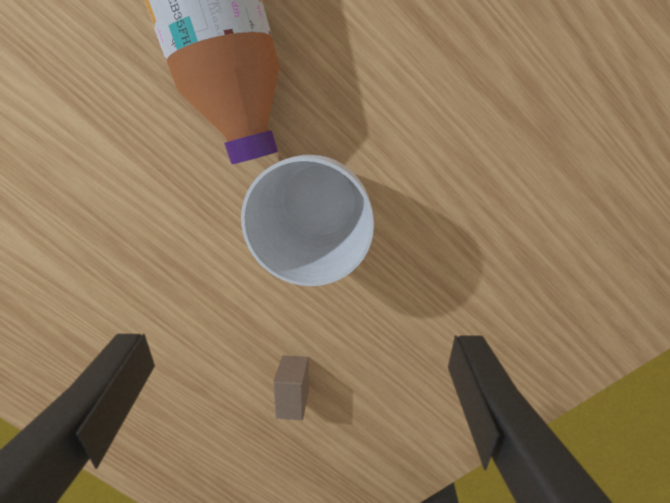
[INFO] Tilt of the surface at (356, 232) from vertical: 13 deg
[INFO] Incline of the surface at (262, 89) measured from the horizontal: 65 deg
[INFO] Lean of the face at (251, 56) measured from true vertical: 44 deg
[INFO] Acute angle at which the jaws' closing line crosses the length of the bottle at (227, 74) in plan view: 75 deg
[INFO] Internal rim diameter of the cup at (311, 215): 71mm
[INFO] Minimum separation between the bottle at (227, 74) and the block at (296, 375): 166mm
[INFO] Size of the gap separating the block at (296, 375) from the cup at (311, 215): 101mm
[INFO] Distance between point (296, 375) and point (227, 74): 216mm
